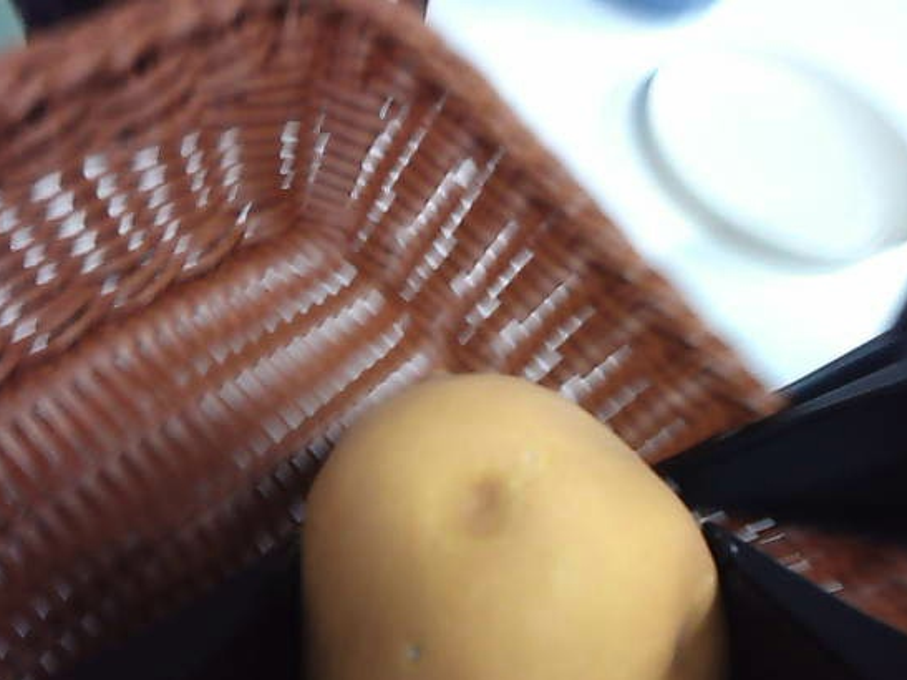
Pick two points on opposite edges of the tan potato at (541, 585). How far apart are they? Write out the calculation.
True size ≈ 5.7 cm
Edge pixels: (304, 585), (715, 585)
Size in pixels = 715 - 304 = 411 px
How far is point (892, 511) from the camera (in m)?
0.156
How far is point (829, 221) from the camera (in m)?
0.496
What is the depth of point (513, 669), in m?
0.082
